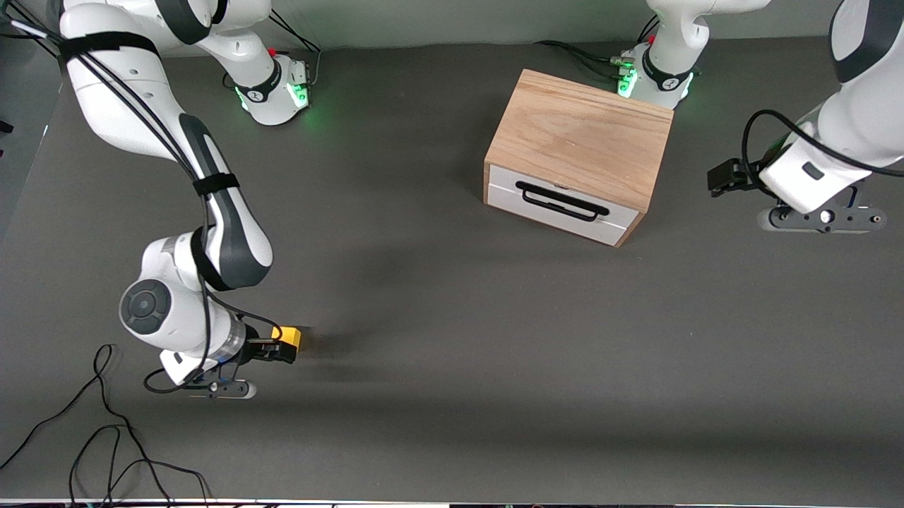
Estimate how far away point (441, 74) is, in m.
1.295
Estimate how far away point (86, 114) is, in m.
0.594
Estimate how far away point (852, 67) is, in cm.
41.8
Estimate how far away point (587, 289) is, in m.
1.067
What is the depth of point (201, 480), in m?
0.961
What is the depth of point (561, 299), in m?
1.066
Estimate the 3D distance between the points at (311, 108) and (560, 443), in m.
1.059
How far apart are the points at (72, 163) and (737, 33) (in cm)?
188.0
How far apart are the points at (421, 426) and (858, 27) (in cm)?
91.3
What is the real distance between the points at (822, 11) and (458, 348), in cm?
132.9
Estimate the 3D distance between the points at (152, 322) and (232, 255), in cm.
12.6
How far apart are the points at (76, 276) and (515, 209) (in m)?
1.096
